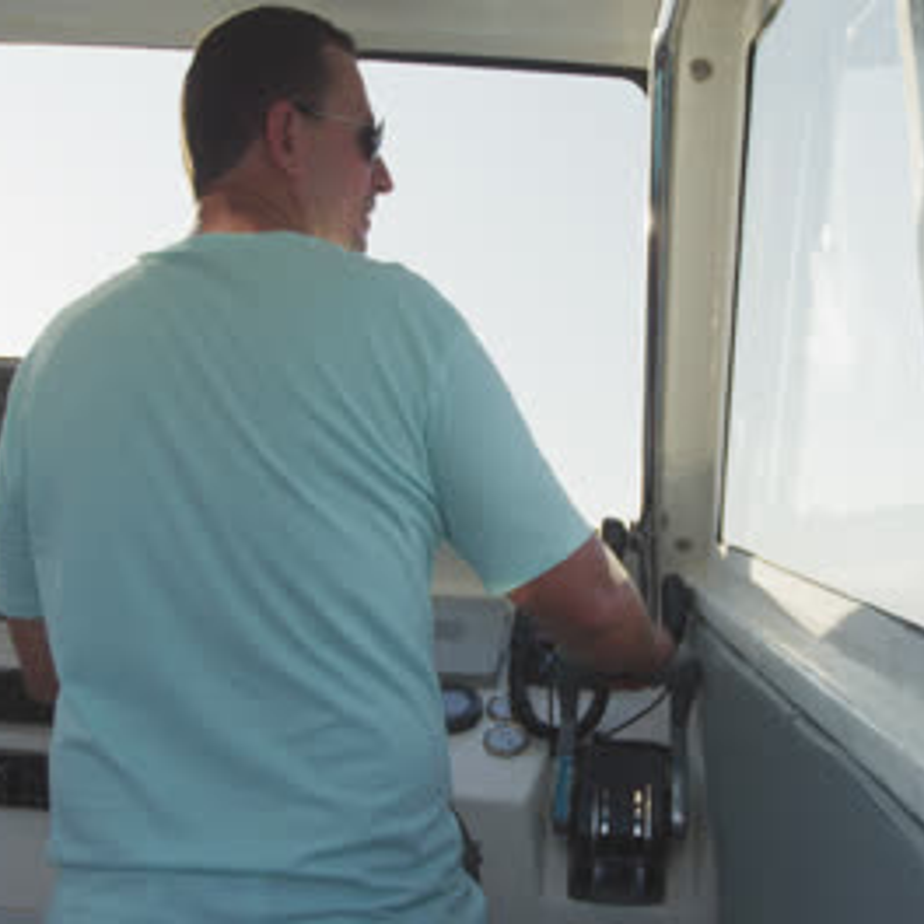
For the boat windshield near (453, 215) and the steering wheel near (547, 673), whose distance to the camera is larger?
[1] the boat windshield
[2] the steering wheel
1

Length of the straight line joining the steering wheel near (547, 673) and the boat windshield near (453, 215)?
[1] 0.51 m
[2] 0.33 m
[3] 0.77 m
3

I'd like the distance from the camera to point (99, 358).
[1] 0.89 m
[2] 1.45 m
2

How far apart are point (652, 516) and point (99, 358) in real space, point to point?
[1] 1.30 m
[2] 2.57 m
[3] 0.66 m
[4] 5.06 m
1

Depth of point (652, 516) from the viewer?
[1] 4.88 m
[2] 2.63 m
2

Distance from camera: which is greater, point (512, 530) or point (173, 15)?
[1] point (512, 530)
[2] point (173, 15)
2

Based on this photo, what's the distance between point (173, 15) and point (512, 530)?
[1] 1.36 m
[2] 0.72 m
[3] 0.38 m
1

